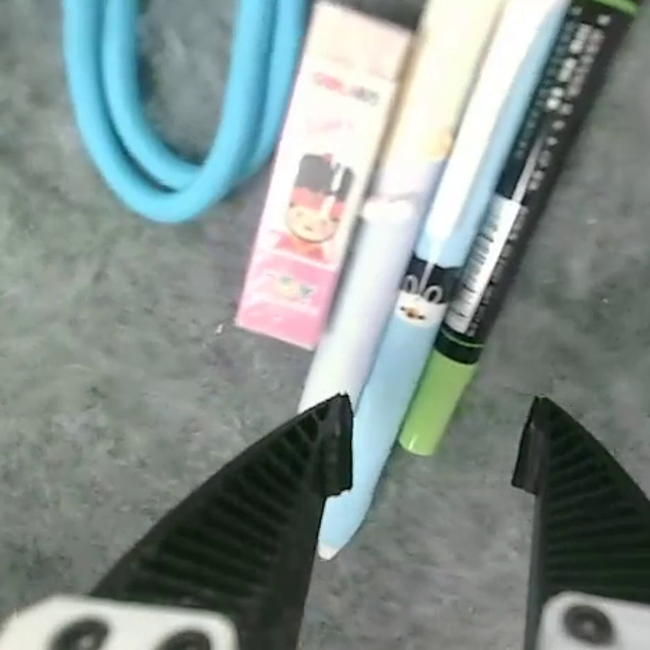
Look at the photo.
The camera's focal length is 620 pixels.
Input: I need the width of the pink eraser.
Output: 0.6 inches.
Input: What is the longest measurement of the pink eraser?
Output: 2.3 inches.
